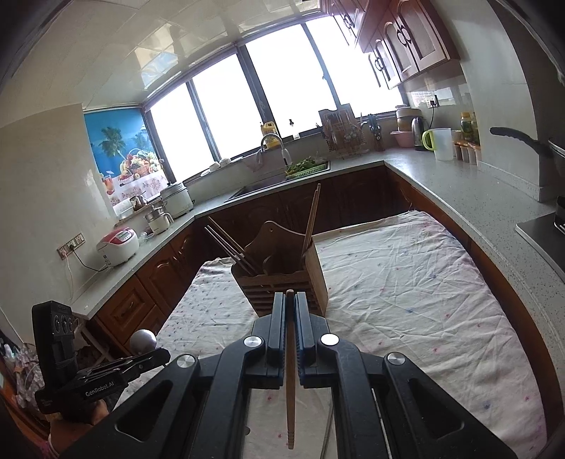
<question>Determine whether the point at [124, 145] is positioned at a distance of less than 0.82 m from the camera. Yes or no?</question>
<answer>No.</answer>
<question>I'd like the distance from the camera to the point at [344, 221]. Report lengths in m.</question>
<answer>Roughly 1.416 m.</answer>
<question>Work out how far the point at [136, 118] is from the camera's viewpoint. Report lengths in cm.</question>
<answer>Roughly 174.8 cm.</answer>
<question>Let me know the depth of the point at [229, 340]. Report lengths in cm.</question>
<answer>Roughly 41.0 cm.</answer>
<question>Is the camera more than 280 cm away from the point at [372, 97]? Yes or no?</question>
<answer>No.</answer>
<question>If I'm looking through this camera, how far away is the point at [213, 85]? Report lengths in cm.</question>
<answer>Roughly 173.1 cm.</answer>
